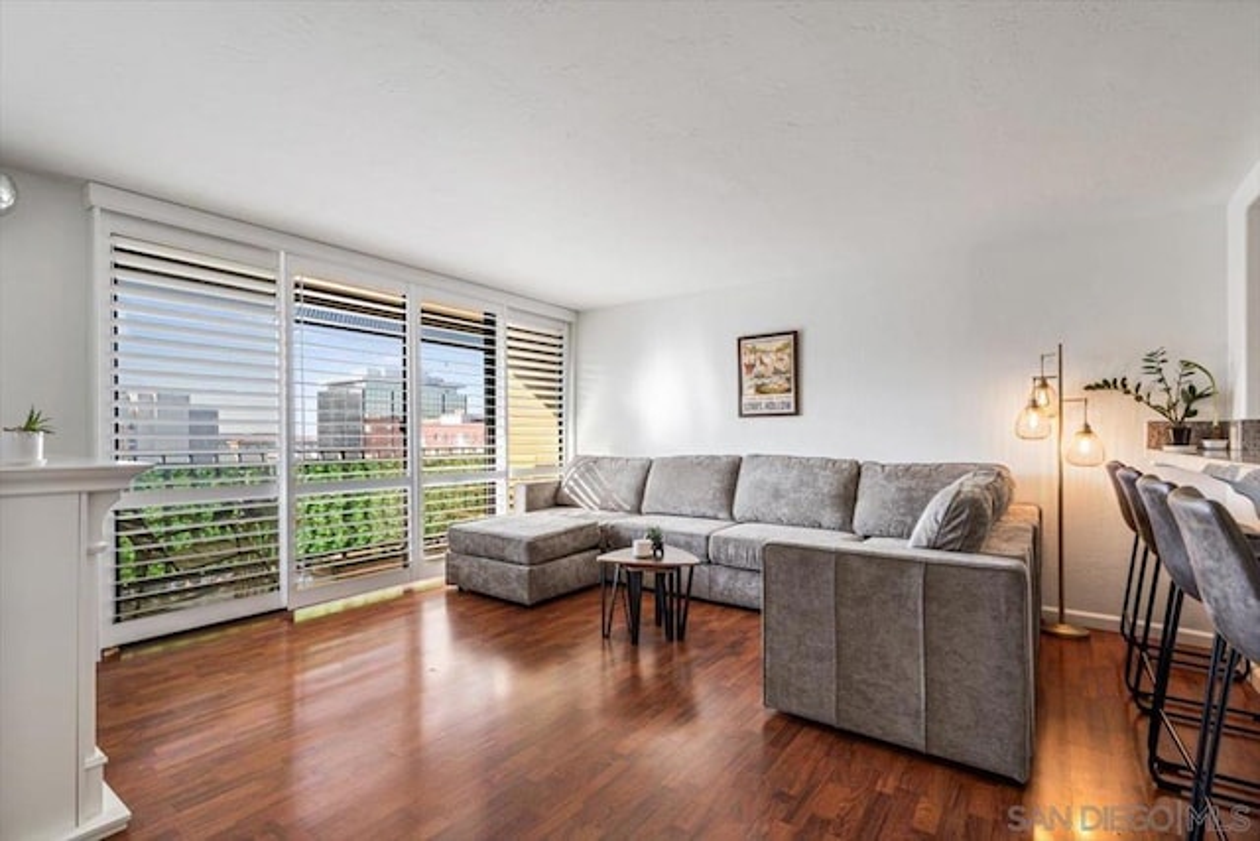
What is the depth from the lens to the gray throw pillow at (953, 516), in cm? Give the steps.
Edge pixels: (916, 520), (996, 520)
Physical size across the line of sight ≈ 29.2 cm
Apparent size = 996 - 916 = 80 px
Focal length ≈ 590 px
Depth = focal length × physical size / apparent size = 590 × 29.2 / 80 = 215.3 cm
